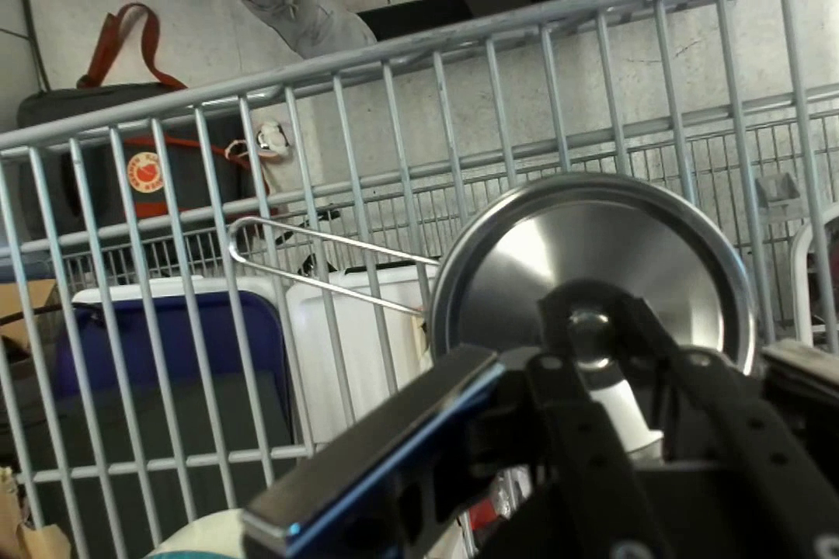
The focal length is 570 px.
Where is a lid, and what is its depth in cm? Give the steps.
Location: (585, 226)
Endpoints: (443, 262), (745, 275)
Size in pixels = √((745 - 443)² + (275 - 262)²) = 302 px
Physical size ≈ 9.8 cm
Distance = focal length × physical size / size in pixels = 570 × 9.8 / 302 = 18.5 cm
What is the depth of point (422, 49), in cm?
21.6
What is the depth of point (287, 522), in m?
0.081
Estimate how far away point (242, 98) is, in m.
0.231
